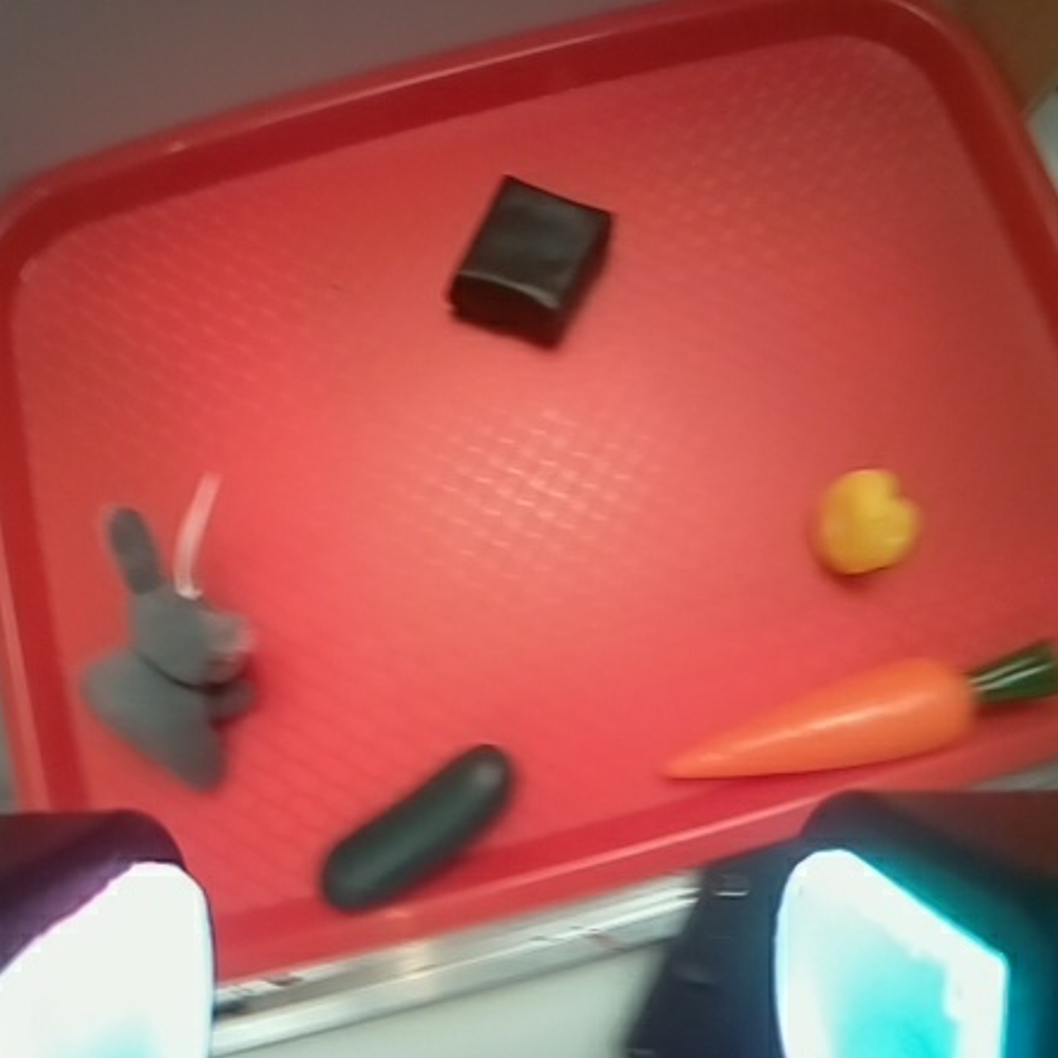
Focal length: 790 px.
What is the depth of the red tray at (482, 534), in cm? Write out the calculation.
Physical span ≈ 30.1 cm
Edges: (446, 58), (664, 869)
Span in pixels = √((664 − 446)² + (869 − 58)²) = 840 px
Distance = focal length × physical span / span in pixels = 790 × 30.1 / 840 = 28.3 cm
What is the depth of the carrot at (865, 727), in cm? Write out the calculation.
Physical span ≈ 2.7 cm
Edges: (853, 679), (875, 762)
Span in pixels = √((875 − 853)² + (762 − 679)²) = 86 px
Distance = focal length × physical span / span in pixels = 790 × 2.7 / 86 = 24.8 cm
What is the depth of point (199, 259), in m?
0.298
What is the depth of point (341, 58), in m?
0.288
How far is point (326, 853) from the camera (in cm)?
26.7
